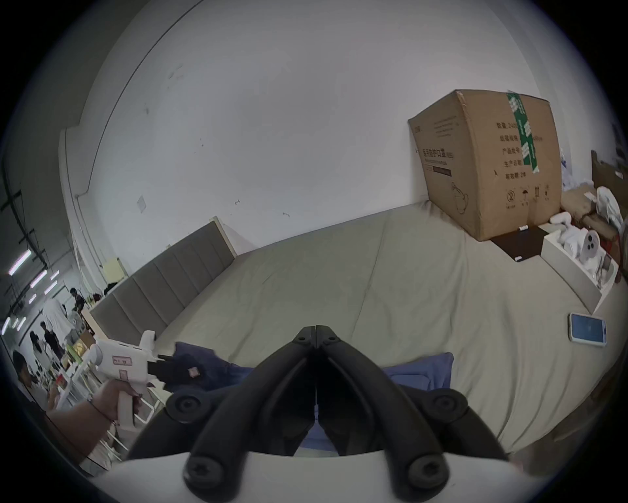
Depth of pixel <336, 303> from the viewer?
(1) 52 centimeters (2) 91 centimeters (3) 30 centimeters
(1)
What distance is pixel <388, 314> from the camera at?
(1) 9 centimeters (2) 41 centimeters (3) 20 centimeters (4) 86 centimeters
(2)
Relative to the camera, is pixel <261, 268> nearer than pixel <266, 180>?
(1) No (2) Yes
(2)
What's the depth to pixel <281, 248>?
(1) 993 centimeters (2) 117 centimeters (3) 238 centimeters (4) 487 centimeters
(2)
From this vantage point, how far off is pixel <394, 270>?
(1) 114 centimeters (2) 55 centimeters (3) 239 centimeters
(2)
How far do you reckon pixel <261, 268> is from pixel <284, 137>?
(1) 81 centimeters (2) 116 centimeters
(1)
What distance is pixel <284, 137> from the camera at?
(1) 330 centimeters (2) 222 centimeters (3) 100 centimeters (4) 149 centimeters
(3)
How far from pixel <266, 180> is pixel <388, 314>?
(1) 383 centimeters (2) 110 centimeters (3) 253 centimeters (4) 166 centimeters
(2)
